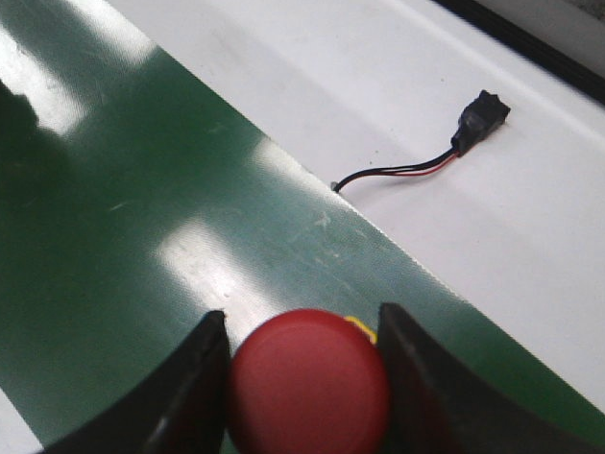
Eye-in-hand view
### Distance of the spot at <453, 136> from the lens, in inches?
It's roughly 11 in from the lens.

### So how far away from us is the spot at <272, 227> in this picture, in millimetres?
Maybe 199 mm.

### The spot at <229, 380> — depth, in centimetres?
I'd estimate 10 cm.

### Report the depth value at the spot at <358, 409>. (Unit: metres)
0.10 m from the camera.

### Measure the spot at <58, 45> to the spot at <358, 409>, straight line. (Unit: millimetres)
My estimate is 238 mm.

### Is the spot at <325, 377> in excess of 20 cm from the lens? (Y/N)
N

